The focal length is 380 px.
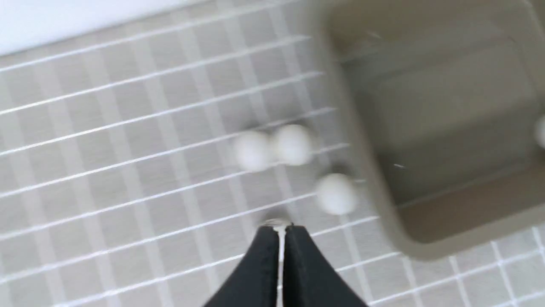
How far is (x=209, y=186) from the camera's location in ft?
1.25

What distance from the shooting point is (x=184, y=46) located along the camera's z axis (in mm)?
392

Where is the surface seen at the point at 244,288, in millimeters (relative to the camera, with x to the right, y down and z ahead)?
(-6, 27, 80)

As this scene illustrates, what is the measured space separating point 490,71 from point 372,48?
0.14m

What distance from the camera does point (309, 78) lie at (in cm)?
39.9

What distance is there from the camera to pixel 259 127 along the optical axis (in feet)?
1.28

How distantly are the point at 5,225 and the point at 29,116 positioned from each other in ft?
0.35

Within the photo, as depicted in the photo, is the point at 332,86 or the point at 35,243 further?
the point at 35,243

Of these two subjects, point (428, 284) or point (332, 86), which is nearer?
point (332, 86)

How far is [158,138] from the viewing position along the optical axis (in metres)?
0.38

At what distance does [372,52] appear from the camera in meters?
0.41

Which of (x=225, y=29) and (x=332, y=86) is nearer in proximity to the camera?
(x=332, y=86)

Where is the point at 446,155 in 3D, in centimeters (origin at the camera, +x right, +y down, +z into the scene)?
(18.1, -0.3, 40.6)

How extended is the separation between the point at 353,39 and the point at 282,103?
93 mm

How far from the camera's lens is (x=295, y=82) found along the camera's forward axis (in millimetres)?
398

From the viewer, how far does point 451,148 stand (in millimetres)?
407

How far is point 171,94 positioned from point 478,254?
13.90 inches

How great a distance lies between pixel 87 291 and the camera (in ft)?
1.19

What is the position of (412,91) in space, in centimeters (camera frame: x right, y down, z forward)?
(14.7, -7.0, 41.0)

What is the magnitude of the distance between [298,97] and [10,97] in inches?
11.10

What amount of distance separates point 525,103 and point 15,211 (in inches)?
20.98
